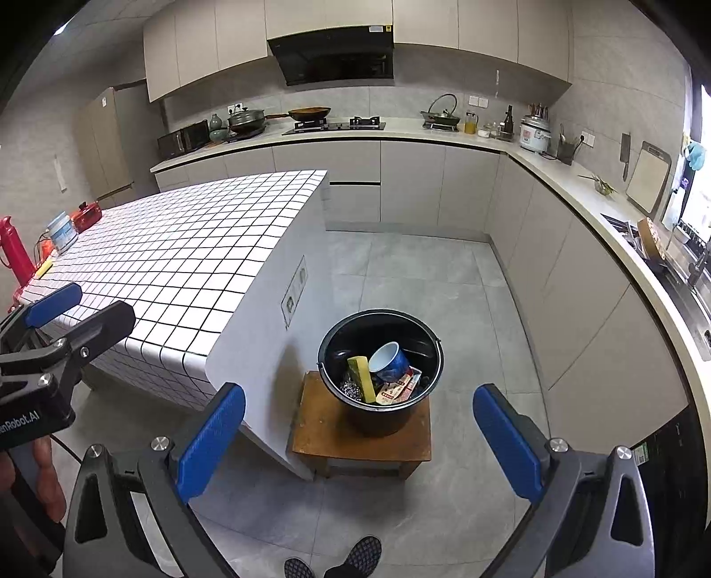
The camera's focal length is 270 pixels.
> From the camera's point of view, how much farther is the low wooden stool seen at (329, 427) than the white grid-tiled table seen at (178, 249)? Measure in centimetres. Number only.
18.4
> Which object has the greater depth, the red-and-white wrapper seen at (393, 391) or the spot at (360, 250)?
spot at (360, 250)
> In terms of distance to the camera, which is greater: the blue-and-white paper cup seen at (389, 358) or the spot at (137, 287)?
blue-and-white paper cup seen at (389, 358)
